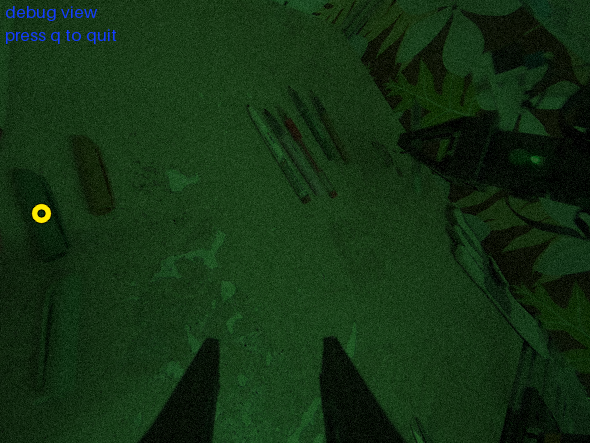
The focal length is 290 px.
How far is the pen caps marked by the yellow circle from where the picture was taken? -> 17.3cm
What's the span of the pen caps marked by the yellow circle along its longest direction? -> 5.8cm
